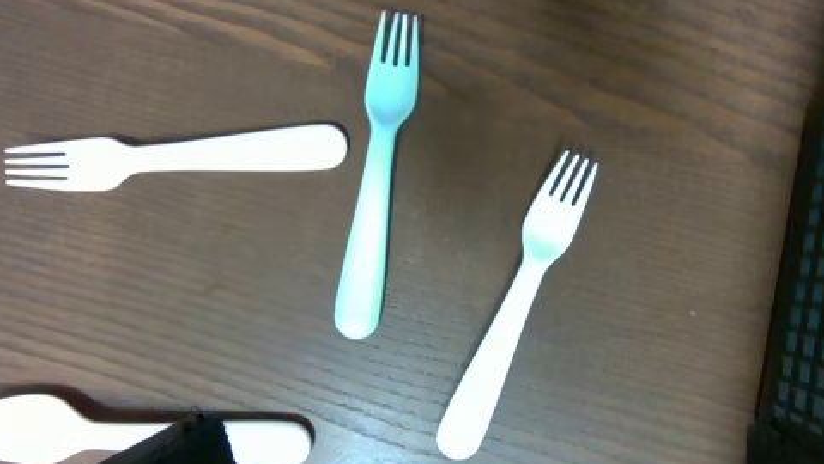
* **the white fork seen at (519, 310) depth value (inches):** 11.1
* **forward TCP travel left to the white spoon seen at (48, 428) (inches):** 5.1
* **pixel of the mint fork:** (375, 179)
